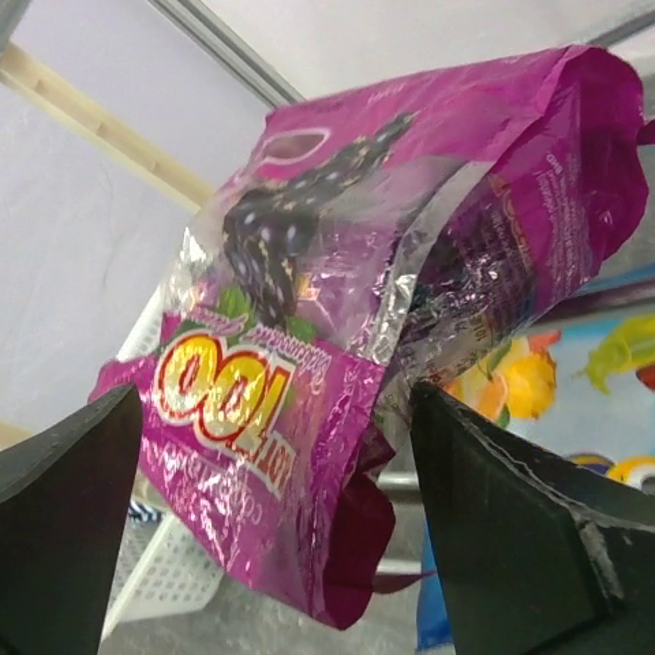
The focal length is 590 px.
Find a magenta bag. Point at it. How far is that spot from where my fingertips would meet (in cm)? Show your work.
Where the fingertips would meet: at (273, 396), depth: about 15.0 cm
Magenta bag: at (437, 194), depth: about 12.9 cm
Ahead = object depth - fingertip depth = 12.9 - 15.0 = -2.1 cm
Right of the fingertips: about 3.6 cm
Down from the fingertips: about -4.6 cm
Total distance = sqrt(ahead^2 + right^2 + down^2) = sqrt((-2.1)^2 + 3.6^2 + (-4.6)^2) = 6.2 cm
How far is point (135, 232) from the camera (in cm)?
70.3
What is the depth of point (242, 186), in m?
0.18
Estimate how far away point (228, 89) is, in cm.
73.5
